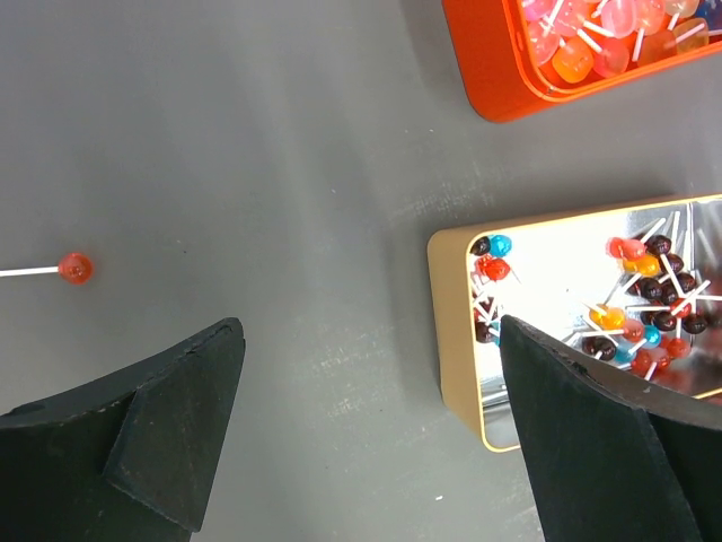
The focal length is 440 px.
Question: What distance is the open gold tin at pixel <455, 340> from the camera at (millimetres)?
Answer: 237 mm

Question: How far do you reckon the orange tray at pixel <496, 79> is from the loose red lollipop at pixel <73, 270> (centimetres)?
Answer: 22.6 cm

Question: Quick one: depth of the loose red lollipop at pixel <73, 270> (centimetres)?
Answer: 20.7 cm

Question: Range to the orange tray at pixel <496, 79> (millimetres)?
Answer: 220 mm

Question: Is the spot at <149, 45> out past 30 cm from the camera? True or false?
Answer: false

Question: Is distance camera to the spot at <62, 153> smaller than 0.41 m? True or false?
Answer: true

